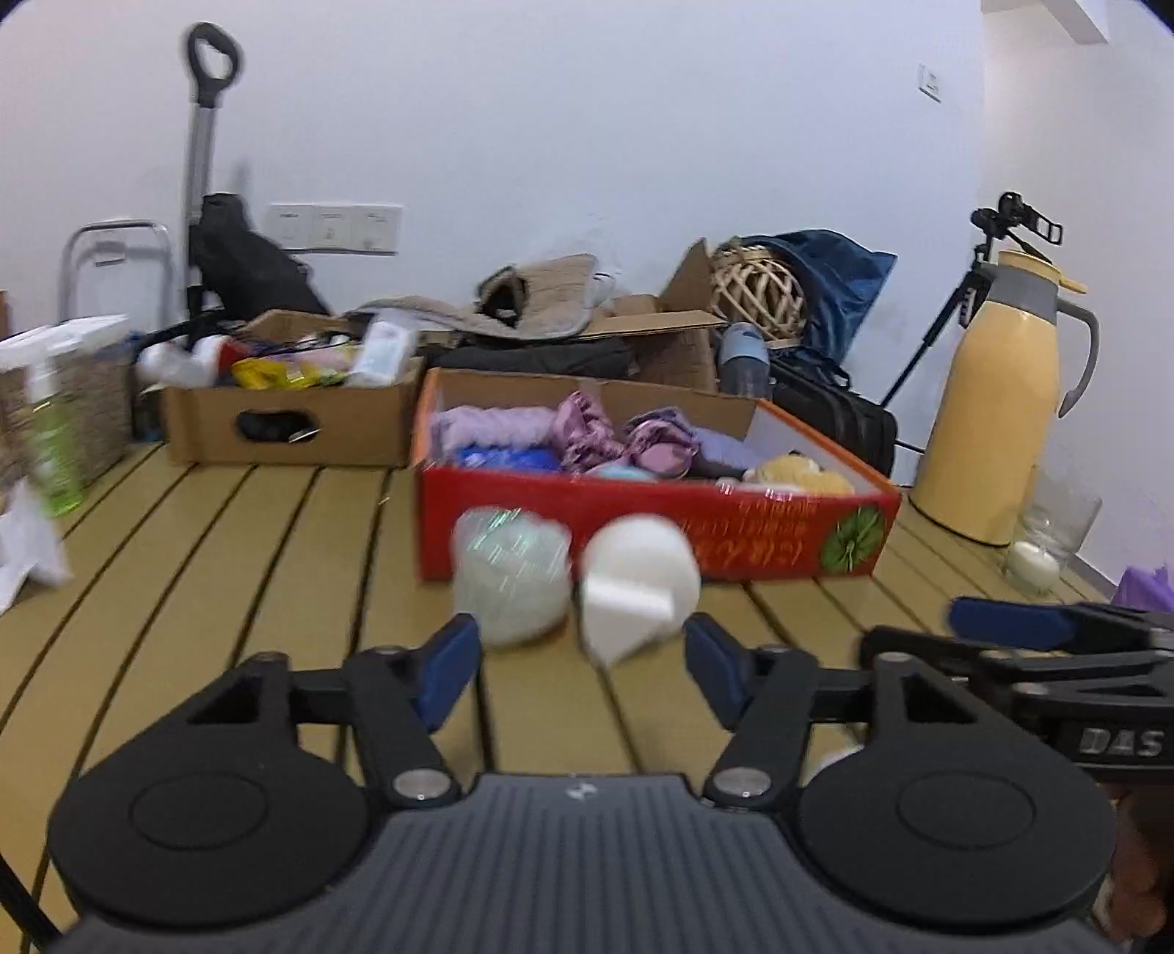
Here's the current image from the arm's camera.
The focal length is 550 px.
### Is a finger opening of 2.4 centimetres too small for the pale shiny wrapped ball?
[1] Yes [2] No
[1]

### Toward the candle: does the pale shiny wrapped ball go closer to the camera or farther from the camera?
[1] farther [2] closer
[1]

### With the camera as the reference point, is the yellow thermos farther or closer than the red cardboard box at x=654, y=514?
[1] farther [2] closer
[1]

